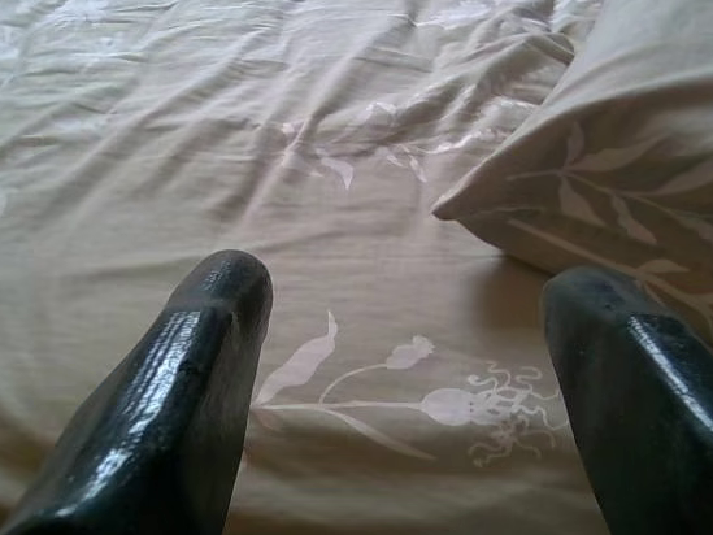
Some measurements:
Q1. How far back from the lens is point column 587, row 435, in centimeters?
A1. about 9 centimetres

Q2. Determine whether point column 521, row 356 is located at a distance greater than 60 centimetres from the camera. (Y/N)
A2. N

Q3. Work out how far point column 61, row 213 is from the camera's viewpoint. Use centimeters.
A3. about 39 centimetres

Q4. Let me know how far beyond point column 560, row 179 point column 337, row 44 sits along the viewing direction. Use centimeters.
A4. about 21 centimetres

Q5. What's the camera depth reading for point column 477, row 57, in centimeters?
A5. about 47 centimetres

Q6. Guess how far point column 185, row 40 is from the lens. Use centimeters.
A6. about 53 centimetres

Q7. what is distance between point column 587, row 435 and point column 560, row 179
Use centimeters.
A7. about 24 centimetres

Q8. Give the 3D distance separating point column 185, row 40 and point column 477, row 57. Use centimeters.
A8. about 30 centimetres

